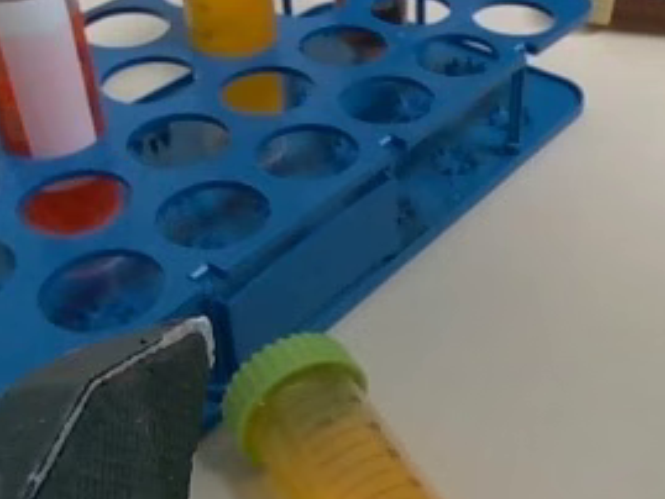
I need the depth offset of pixel (156, 132) relative to pixel (161, 285), please. Give it in centimetres. Return JSON.
Answer: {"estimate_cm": 5.1}
I need the depth offset of pixel (317, 85) relative to pixel (50, 334), please. Give it in centimetres. Return JSON.
Answer: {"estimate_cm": 7.4}
I need the depth offset of pixel (376, 67) relative to pixel (233, 413), please. Give it in centimetres. Return JSON.
Answer: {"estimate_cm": 7.1}
Determine whether pixel (60, 20) is located at a distance greater than 55 centimetres from the camera. Return JSON.
Answer: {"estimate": false}
how far away is pixel (376, 67) from pixel (161, 285)
Give it in centimetres. Return JSON.
Answer: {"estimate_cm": 10.6}
